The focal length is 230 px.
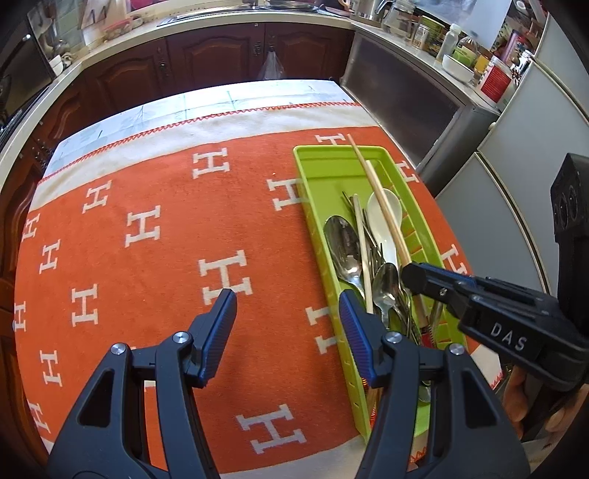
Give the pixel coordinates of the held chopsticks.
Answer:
[386, 213]

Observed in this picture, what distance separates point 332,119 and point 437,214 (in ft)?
0.74

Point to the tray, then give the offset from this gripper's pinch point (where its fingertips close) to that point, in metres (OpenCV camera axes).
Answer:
[306, 192], offset (0.016, -0.071, 0.073)

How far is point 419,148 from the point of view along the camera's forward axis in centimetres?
60.0

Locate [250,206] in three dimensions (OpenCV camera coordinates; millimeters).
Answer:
(-41, -28, 243)

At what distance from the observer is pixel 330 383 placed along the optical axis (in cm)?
16.6

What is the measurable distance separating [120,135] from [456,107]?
774mm

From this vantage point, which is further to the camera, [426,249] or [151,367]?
[426,249]

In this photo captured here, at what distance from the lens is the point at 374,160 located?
262 millimetres

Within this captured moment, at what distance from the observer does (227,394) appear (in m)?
0.15

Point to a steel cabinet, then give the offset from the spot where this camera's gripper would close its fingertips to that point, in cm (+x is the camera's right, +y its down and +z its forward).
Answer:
[412,107], offset (39.8, -43.3, 43.8)

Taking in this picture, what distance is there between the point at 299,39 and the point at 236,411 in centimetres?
106.3

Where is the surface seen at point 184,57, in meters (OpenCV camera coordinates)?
(-0.384, -0.642, 0.585)

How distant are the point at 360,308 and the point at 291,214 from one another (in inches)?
6.15

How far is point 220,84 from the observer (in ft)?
2.46

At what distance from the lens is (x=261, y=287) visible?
203mm

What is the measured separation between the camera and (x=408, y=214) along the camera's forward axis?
0.22 metres

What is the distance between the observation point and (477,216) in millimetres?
459

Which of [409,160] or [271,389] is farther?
[409,160]

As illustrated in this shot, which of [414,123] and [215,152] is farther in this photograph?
[414,123]
